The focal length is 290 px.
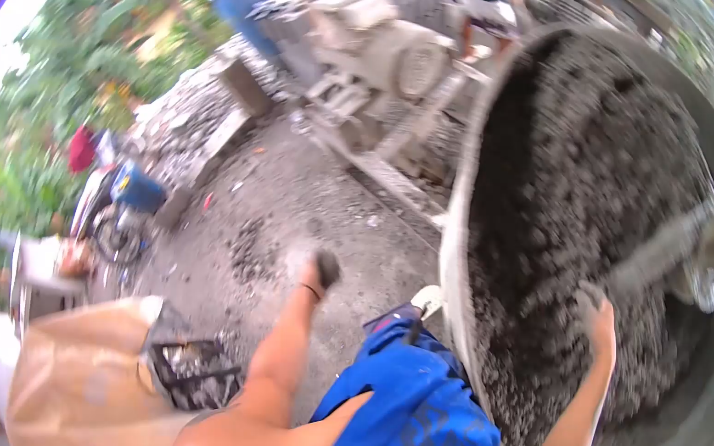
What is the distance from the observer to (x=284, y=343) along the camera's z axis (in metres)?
0.427

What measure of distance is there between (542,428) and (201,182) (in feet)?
7.886

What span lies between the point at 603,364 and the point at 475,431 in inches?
9.87

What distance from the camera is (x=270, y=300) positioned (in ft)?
5.490

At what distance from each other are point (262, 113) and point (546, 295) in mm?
2136

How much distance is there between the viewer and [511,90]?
536 mm

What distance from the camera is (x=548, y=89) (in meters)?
0.469

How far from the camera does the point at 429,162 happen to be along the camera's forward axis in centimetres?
121.7

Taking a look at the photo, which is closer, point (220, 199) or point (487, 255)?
point (487, 255)

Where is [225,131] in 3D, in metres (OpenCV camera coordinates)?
(-1.046, -0.756, 2.024)

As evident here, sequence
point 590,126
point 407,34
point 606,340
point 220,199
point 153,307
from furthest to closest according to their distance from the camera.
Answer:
point 220,199 > point 153,307 > point 407,34 > point 590,126 > point 606,340

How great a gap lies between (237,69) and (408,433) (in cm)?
200.6

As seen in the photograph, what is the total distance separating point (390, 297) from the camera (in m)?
1.445

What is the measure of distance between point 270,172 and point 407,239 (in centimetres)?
106.5

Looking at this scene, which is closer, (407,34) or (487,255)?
(487,255)

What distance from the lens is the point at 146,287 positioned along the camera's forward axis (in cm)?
202.0

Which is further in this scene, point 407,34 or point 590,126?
point 407,34

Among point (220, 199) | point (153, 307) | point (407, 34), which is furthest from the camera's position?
point (220, 199)

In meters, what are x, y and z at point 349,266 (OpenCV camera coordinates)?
(-0.043, 0.240, 1.570)

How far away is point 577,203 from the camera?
458 millimetres

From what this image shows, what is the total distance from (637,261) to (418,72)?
802 millimetres

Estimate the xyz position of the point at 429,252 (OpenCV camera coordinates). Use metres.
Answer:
(0.378, 0.151, 1.455)

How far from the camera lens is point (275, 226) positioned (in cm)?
177.3
